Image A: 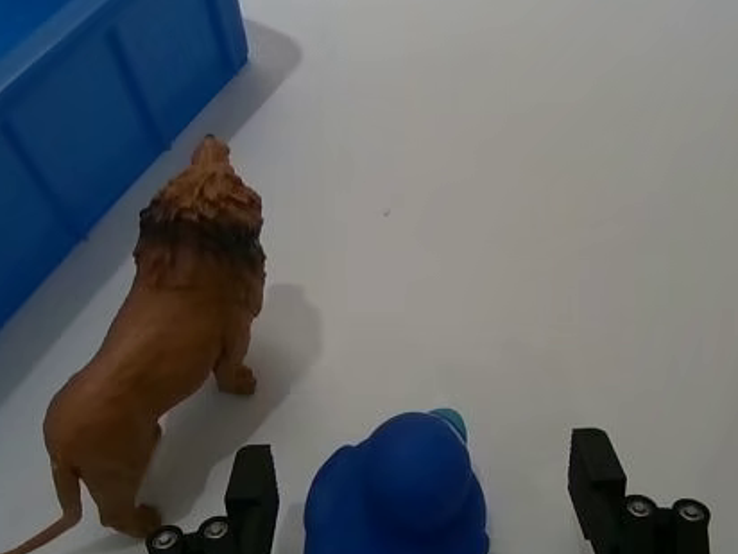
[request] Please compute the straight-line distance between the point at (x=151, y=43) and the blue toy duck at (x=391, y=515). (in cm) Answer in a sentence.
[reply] The vector from the point at (x=151, y=43) to the blue toy duck at (x=391, y=515) has a length of 17.5 cm.
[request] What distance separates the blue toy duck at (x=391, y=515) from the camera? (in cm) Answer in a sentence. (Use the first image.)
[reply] The distance from the camera to the blue toy duck at (x=391, y=515) is 15.4 cm.
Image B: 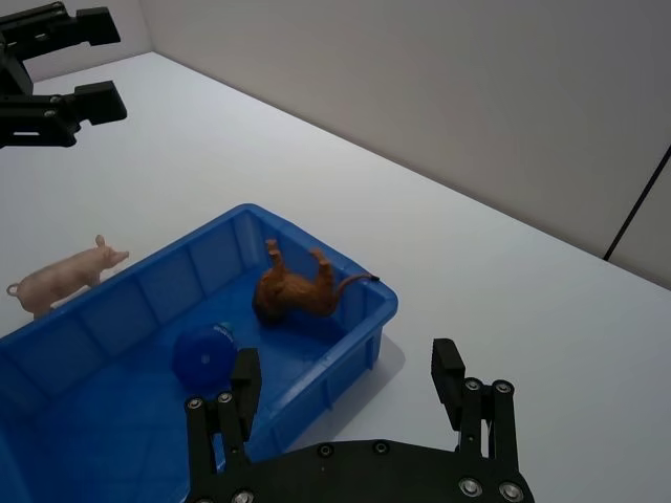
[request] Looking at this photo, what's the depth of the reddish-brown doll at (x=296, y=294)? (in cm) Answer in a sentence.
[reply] The range from the camera to the reddish-brown doll at (x=296, y=294) is 32.6 cm.
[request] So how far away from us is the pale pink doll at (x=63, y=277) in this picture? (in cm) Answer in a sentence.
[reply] From the lens, the pale pink doll at (x=63, y=277) is about 35.3 cm away.
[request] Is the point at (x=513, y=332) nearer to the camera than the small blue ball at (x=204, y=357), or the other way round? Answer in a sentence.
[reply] Of the two, the small blue ball at (x=204, y=357) and the point at (x=513, y=332), the one nearest the camera is the small blue ball at (x=204, y=357).
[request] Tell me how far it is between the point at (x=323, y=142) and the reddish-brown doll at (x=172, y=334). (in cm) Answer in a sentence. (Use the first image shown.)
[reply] distance from the point at (x=323, y=142) to the reddish-brown doll at (x=172, y=334) is roughly 12.4 cm
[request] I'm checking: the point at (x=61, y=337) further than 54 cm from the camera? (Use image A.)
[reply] no
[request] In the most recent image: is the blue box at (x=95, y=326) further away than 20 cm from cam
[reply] yes
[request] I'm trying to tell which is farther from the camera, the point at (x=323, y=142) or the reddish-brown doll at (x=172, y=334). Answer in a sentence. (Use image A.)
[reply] Of the point at (x=323, y=142) and the reddish-brown doll at (x=172, y=334), the camera is farther from the point at (x=323, y=142).
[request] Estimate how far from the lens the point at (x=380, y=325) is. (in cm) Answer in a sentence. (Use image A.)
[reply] The distance from the camera to the point at (x=380, y=325) is 22.5 cm.
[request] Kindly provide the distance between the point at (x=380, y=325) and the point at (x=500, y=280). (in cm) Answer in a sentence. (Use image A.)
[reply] The point at (x=500, y=280) lies at a distance from the point at (x=380, y=325) of about 4.3 cm.
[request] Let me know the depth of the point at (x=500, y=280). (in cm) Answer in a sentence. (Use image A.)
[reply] The point at (x=500, y=280) sits 23.1 cm from the camera.
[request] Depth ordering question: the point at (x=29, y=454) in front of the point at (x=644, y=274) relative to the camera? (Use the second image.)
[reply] yes
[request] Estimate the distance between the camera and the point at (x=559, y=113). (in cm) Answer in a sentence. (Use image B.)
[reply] The range from the camera to the point at (x=559, y=113) is 38.8 cm.
